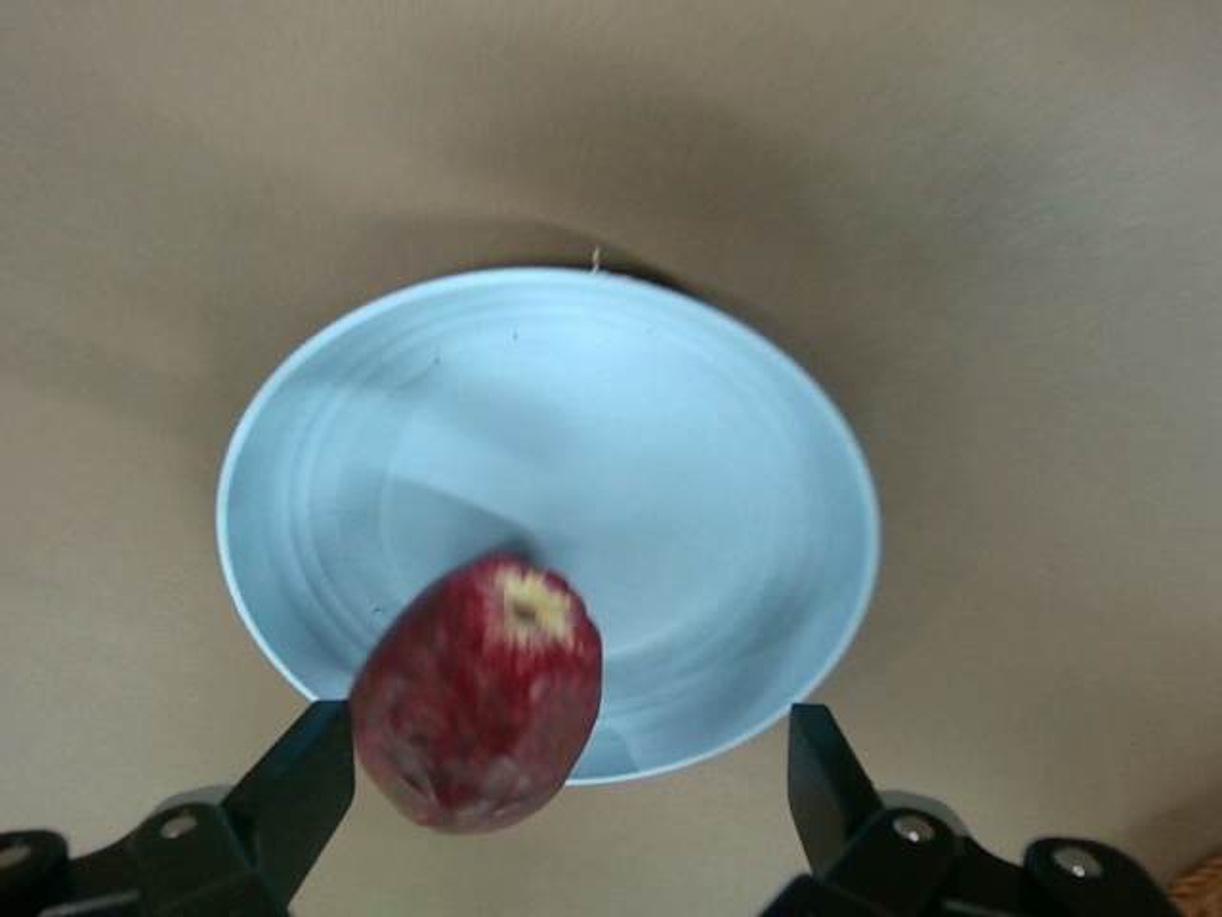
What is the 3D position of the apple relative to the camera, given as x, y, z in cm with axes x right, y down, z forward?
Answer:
[-3.6, 5.8, 19.3]
